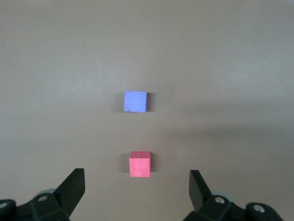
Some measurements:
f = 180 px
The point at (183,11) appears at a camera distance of 53.3 cm.
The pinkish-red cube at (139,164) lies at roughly 52.8 cm from the camera.
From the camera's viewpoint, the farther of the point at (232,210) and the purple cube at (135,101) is the purple cube at (135,101).
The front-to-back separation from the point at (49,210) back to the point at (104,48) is 46.2 cm.
